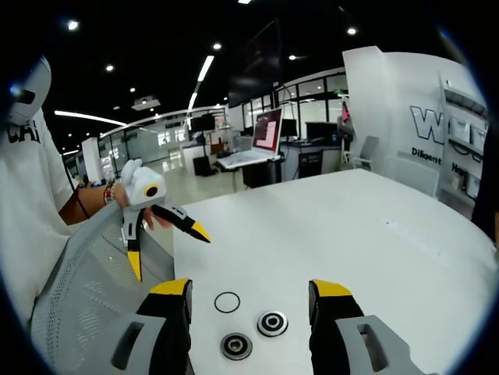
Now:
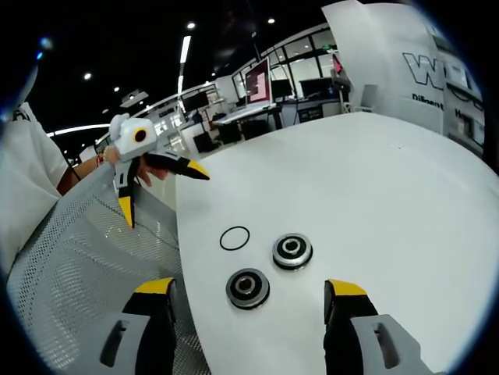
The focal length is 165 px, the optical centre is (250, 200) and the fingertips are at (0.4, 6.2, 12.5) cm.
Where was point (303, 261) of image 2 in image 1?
[280, 332]
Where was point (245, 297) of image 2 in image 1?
[234, 353]
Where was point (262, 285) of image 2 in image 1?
[247, 346]
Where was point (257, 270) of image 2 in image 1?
[245, 335]
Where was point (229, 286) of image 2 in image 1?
[223, 343]
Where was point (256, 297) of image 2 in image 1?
[243, 354]
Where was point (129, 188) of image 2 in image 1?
[136, 240]
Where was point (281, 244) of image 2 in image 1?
[265, 319]
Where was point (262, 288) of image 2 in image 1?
[247, 348]
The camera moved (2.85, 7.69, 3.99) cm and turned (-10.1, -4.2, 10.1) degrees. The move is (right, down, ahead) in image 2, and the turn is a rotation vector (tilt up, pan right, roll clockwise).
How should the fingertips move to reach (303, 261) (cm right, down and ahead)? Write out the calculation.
In image 1: (280, 332)
Lens distortion: too large to triangulate
Depth by eye ≈ 15.2 cm
Right of the camera ≈ 5.3 cm
Down from the camera ≈ 6.1 cm
Offset = (right, down, depth) − fingertips = (5.3, 6.1, 15.2) − (0.4, 6.2, 12.5) = (4.9, -0.1, 2.7) cm
Between the fingers? no
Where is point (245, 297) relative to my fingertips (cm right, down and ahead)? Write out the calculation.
In image 1: (234, 353)
Lens distortion: too large to triangulate
Depth by eye ≈ 13.4 cm
Right of the camera ≈ -0.5 cm
Down from the camera ≈ 8.9 cm
Offset = (right, down, depth) − fingertips = (-0.5, 8.9, 13.4) − (0.4, 6.2, 12.5) = (-0.9, 2.7, 0.9) cm
Between the fingers? no
